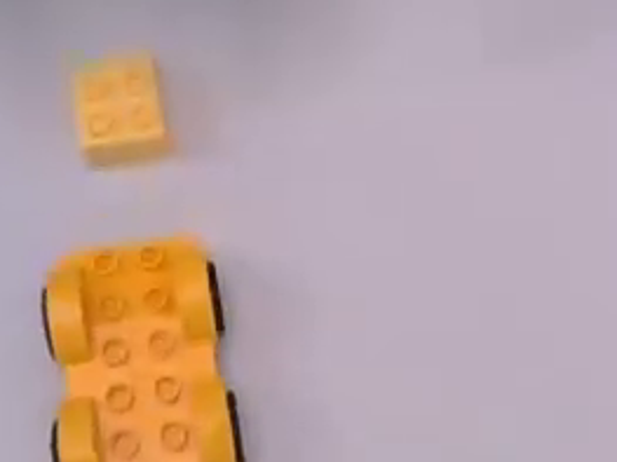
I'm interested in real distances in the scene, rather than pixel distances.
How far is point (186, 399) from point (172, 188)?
9.2 centimetres

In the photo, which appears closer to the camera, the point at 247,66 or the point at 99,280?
the point at 99,280

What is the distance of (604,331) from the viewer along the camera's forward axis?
35.2cm

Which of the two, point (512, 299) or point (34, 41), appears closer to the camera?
point (512, 299)

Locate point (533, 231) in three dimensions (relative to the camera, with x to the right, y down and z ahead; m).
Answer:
(0.090, 0.000, 0.367)

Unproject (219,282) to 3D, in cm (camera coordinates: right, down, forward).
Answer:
(-3.4, 2.0, 35.2)

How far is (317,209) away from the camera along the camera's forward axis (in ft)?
1.201

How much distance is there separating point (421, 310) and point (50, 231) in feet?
0.478

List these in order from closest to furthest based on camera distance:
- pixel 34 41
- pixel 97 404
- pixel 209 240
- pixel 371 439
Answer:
pixel 97 404 < pixel 371 439 < pixel 209 240 < pixel 34 41

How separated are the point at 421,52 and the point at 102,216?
0.497 feet

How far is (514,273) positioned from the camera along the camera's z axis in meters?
0.360

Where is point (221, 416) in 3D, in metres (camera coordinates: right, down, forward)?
(-0.028, 0.061, 0.302)

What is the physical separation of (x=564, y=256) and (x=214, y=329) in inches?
5.59

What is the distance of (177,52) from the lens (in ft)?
1.280

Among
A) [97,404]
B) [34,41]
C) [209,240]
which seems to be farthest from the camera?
[34,41]

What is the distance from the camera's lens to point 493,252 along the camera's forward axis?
0.363 metres

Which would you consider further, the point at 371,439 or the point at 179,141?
the point at 179,141

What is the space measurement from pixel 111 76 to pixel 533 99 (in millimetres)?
175

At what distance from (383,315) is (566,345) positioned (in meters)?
0.071

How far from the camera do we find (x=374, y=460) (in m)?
0.329

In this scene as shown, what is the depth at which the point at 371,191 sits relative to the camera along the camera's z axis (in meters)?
0.370

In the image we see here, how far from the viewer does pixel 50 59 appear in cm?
38.6

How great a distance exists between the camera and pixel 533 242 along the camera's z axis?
365 millimetres
